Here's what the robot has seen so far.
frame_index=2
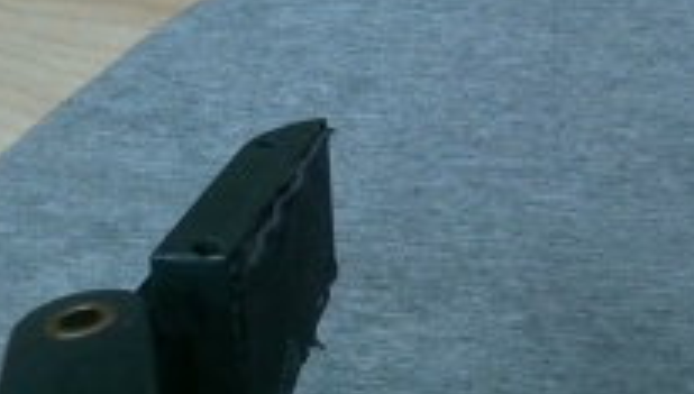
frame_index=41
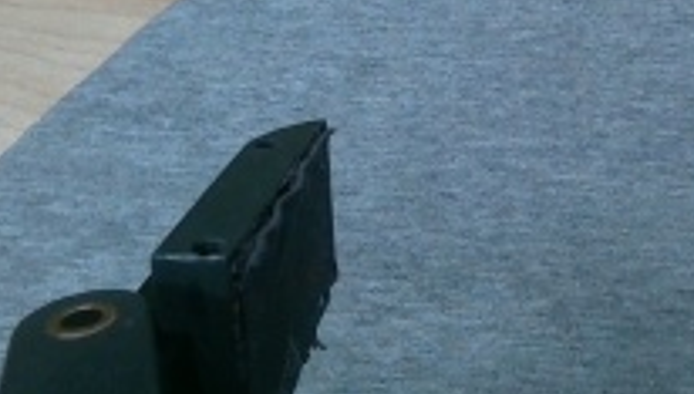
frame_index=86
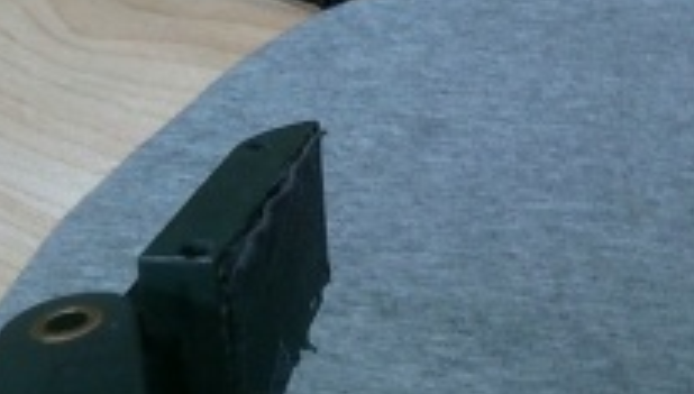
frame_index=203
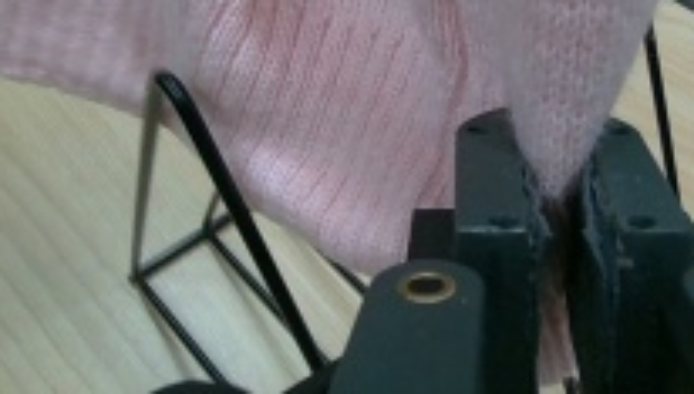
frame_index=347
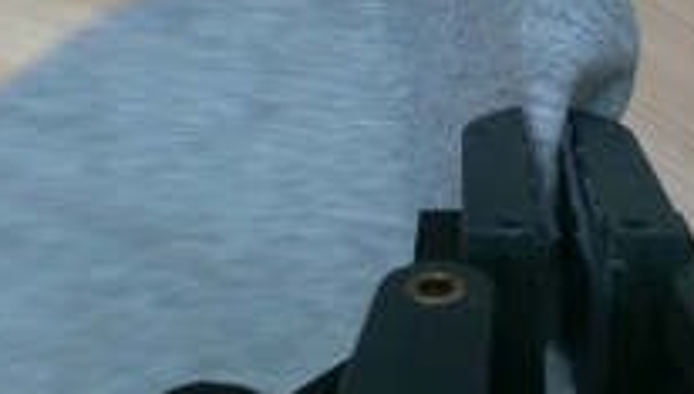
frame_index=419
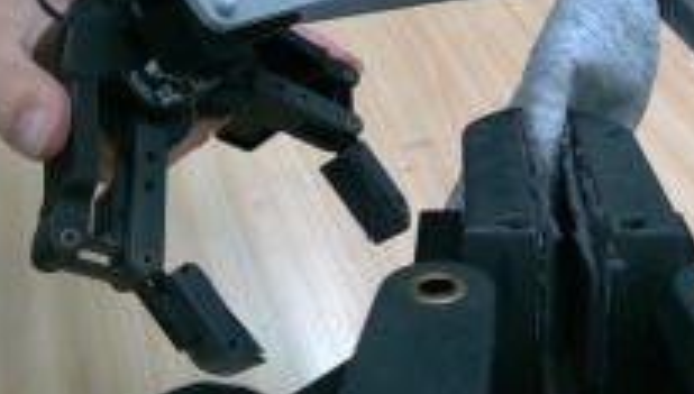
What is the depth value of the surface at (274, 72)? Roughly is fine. 288 millimeters.
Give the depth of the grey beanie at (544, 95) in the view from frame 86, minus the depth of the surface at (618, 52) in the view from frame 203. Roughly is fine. 98 millimeters.
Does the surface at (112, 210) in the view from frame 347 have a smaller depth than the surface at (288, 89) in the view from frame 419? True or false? True.
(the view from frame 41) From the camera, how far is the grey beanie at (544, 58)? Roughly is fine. 162 millimeters.
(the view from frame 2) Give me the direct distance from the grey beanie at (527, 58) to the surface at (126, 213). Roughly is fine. 97 millimeters.
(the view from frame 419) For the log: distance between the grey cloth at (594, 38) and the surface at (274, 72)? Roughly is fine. 187 millimeters.
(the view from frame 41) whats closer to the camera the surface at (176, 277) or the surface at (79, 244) The surface at (176, 277).
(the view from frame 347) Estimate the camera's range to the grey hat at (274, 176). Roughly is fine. 175 millimeters.
